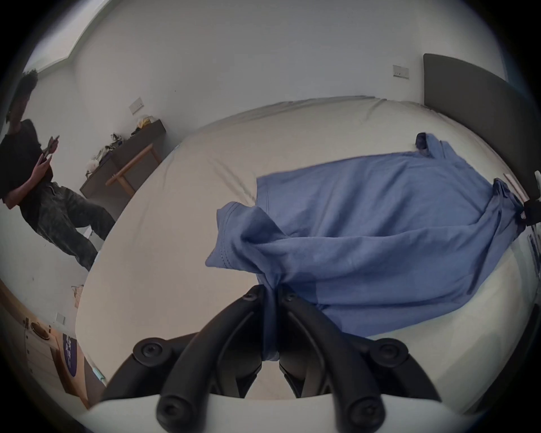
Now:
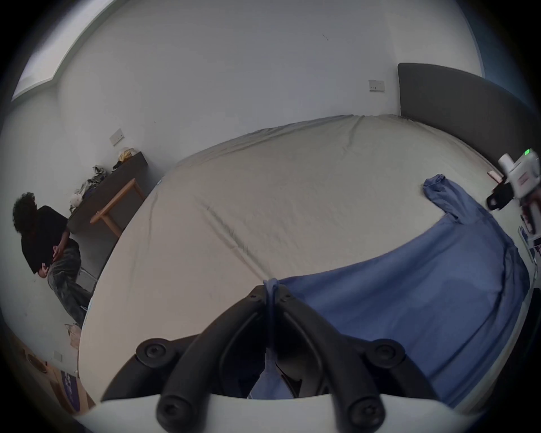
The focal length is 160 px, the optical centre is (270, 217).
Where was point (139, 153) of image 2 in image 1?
[158, 121]
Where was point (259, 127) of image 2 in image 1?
[279, 100]
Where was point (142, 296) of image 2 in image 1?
[146, 240]
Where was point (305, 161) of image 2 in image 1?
[320, 129]
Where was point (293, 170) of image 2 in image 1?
[307, 136]
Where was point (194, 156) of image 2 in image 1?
[212, 125]
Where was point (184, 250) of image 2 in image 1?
[193, 198]
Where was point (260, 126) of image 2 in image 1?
[280, 99]
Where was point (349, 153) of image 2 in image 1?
[364, 126]
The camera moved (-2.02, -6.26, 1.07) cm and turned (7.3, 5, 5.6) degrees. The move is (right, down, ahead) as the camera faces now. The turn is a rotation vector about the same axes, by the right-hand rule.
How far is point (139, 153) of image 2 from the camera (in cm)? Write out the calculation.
In image 1: (158, 121)
Lens distortion: too large to triangulate
Estimated depth ≈ 96.8 cm
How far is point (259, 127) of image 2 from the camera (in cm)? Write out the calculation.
In image 1: (279, 100)
Lens distortion: too large to triangulate
Estimated depth ≈ 103.2 cm
